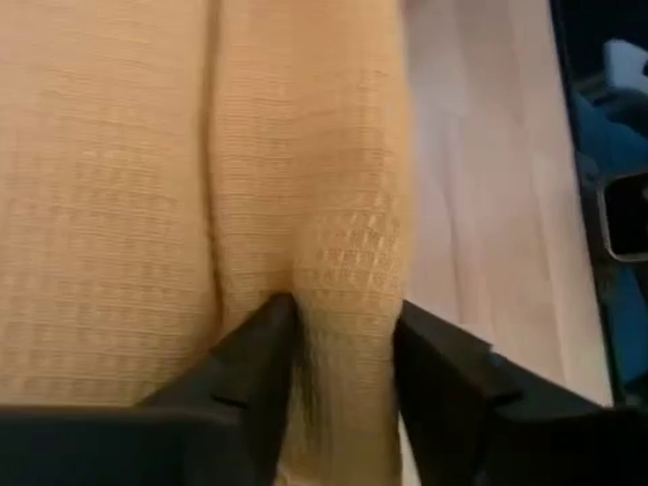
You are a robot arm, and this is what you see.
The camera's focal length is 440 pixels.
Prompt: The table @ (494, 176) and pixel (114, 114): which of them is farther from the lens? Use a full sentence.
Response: Of the two, the table @ (494, 176) and pixel (114, 114), the farther is the table @ (494, 176).

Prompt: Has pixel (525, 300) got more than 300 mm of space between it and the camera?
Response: no

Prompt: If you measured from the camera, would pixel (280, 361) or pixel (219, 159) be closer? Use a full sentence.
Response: Comparing pixel (280, 361) and pixel (219, 159), the smaller distance from the camera belongs to pixel (280, 361).

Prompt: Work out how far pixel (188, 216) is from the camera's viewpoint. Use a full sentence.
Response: From the look of it, pixel (188, 216) is 108 mm from the camera.

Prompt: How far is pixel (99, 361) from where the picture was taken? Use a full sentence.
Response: The depth of pixel (99, 361) is 90 mm.

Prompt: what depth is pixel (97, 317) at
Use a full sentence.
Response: Relative to the camera, pixel (97, 317) sits at a depth of 91 mm.

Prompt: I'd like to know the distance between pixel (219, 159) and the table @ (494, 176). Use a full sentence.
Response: The 3D distance between pixel (219, 159) and the table @ (494, 176) comes to 140 mm.

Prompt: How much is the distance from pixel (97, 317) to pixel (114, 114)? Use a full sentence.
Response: Pixel (114, 114) lies at a distance from pixel (97, 317) of about 48 mm.

